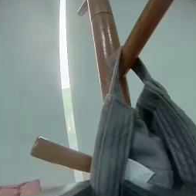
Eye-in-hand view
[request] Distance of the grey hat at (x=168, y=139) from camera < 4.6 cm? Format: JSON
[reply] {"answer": false}
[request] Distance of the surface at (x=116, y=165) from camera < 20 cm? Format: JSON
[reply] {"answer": true}
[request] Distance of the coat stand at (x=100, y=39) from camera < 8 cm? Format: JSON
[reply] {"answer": false}
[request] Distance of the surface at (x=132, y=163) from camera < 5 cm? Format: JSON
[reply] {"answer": false}
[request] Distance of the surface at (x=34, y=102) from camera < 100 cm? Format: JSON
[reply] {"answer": true}
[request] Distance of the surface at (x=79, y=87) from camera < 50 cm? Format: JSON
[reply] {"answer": false}
